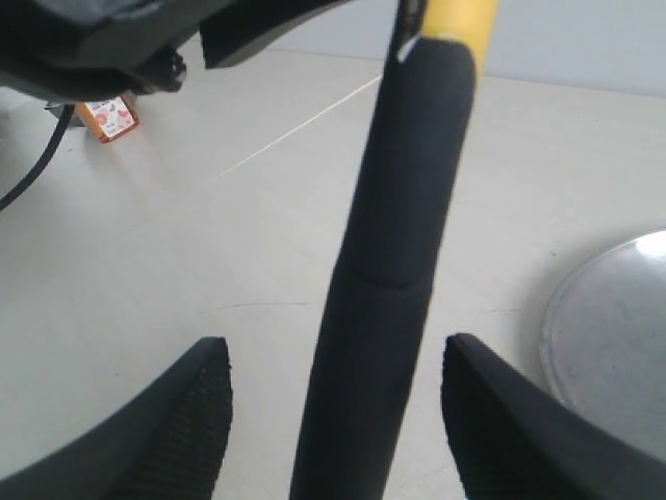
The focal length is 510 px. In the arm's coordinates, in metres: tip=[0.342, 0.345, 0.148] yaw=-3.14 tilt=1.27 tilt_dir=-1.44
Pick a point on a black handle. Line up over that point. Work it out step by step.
Black handle: at (390, 282)
Going straight down, the gripper lands: below the image
Offset right in the image ≈ 0.022 m
Offset up in the image ≈ -0.010 m (as if seen from straight overhead; perspective puts the point's pixel above the landing spot)
Image right, in the arm's axes = (cos(yaw), sin(yaw)) = (cos(-3.14), sin(-3.14)) = (-1.000, -0.002)
Image up, in the arm's axes = (-sin(yaw), cos(yaw)) = (0.002, -1.000)
Move = offset right * image right + offset up * image up = 0.022 * (-1.000, -0.002) + (-0.010) * (0.002, -1.000) = (-0.022, 0.010) m
New position = tip + move = (0.342, 0.345) + (-0.022, 0.010) = (0.320, 0.355) m
Distance to move = sqrt((-0.022)^2 + 0.010^2) = 0.024 m
Lined up to begin with (within 0.02 m)? 0.024 >= 0.02, so no
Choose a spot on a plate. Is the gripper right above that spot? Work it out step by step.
Plate: at (614, 333)
Going straight down, the gripper lands: below the image
Offset right in the image ≈ 0.109 m
Offset up in the image ≈ 0.130 m
Image right, in the arm's axes = (cos(yaw), sin(yaw)) = (cos(-3.14), sin(-3.14)) = (-1.000, -0.002)
Image up, in the arm's axes = (-sin(yaw), cos(yaw)) = (0.002, -1.000)
Move = offset right * image right + offset up * image up = 0.109 * (-1.000, -0.002) + 0.130 * (0.002, -1.000) = (-0.109, -0.130) m
New position = tip + move = (0.342, 0.345) + (-0.109, -0.130) = (0.233, 0.215) m
Distance to move = sqrt((-0.109)^2 + (-0.130)^2) = 0.170 m
Lined up (within 0.02 m)? 0.170 >= 0.02, so no
